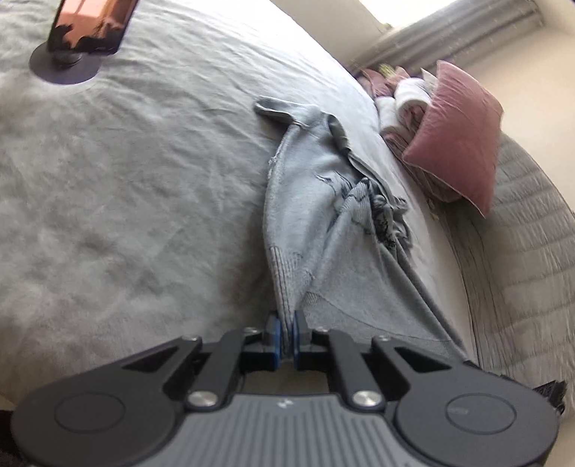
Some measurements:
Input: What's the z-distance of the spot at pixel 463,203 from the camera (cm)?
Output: 110.7 centimeters
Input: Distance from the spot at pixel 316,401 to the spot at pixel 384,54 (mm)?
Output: 2462 millimeters
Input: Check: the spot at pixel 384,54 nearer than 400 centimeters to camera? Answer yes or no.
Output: yes
